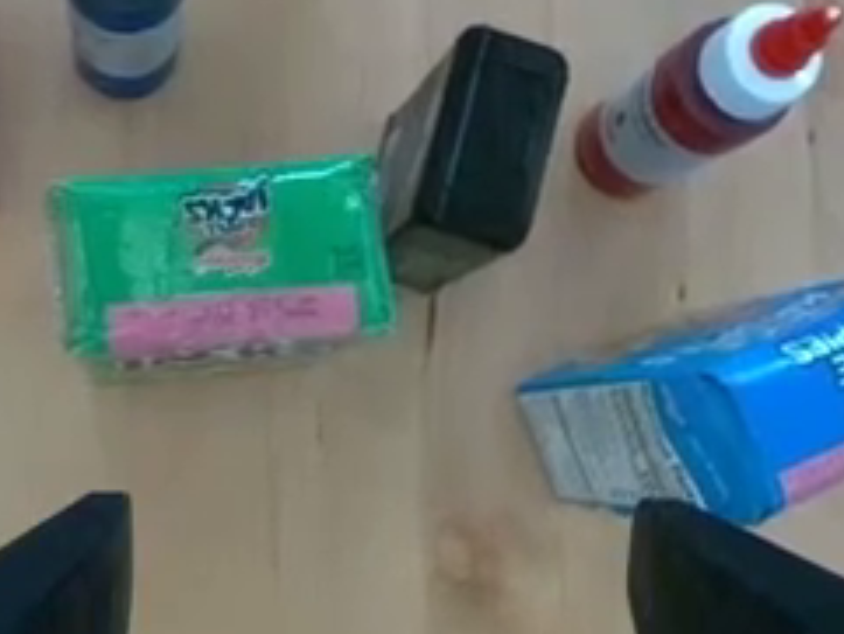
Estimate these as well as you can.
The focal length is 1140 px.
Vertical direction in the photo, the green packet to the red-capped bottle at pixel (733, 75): up.
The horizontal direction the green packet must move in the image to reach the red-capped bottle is right.
